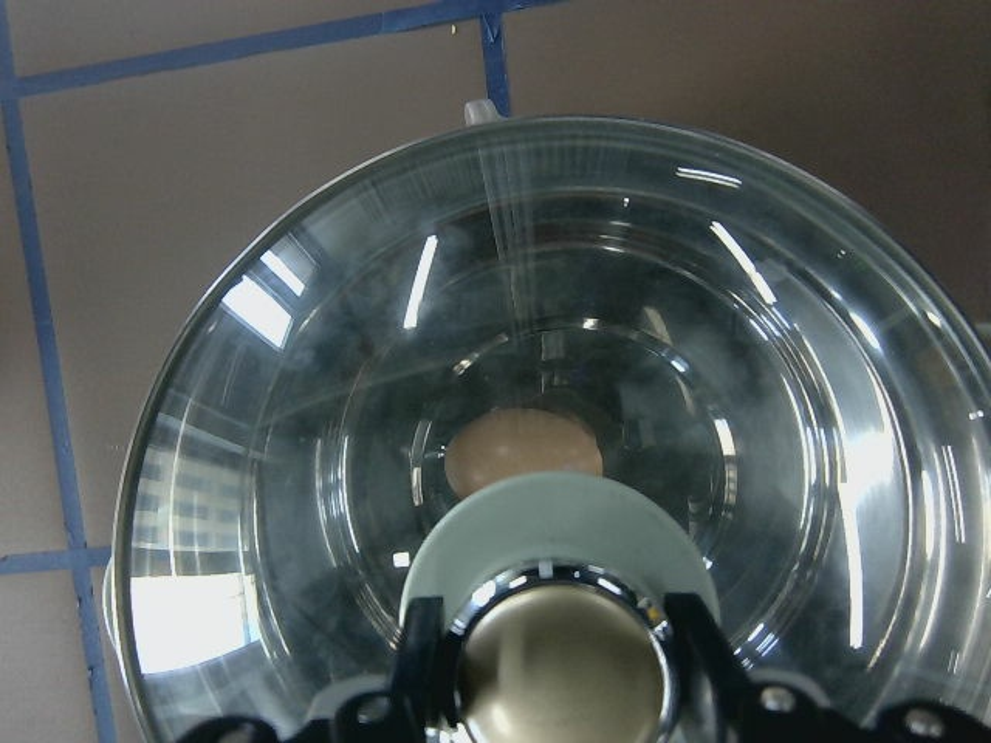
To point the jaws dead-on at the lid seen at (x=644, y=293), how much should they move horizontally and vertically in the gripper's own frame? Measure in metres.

The sideways and vertical offset from the gripper's axis to the lid seen at (x=644, y=293) is 0.041 m right and 0.078 m up.

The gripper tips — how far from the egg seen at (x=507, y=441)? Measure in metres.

roughly 0.134 m

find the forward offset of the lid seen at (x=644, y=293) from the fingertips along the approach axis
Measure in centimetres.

Still 11.1 cm.

